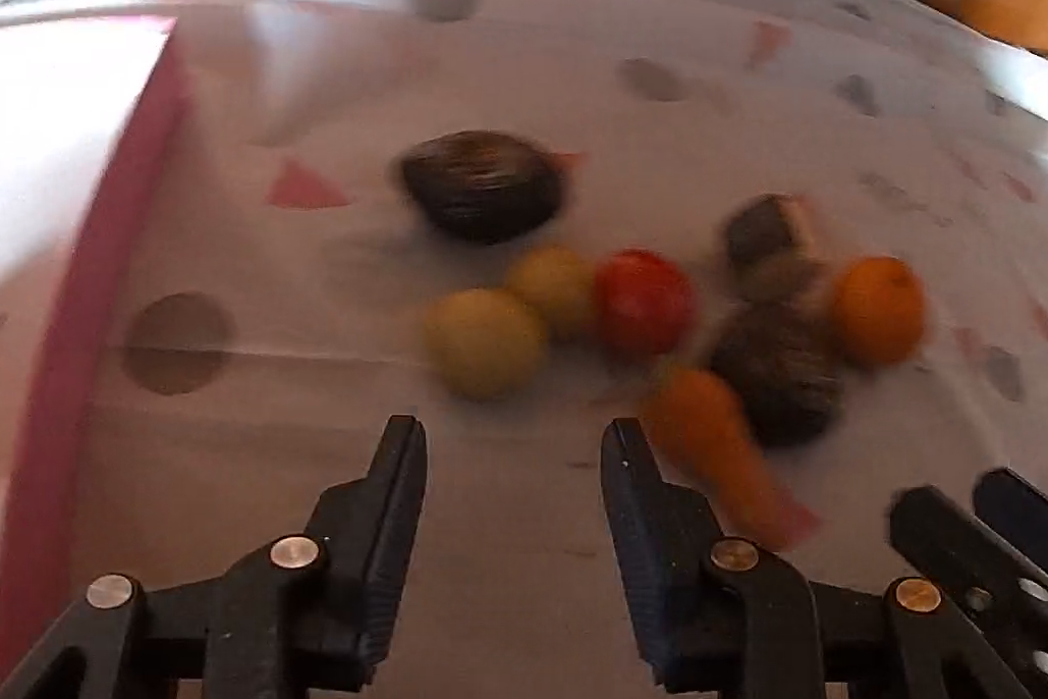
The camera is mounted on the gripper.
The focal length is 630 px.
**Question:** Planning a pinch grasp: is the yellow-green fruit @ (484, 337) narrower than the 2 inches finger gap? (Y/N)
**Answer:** Y

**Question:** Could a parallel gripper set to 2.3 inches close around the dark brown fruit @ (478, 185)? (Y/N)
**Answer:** Y

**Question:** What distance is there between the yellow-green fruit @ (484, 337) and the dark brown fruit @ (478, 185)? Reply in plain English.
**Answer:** Roughly 1.8 inches.

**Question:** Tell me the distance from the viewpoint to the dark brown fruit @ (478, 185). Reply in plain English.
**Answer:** That's 6.6 inches.

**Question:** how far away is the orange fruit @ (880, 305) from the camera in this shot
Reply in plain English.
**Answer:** 6.9 inches or so.

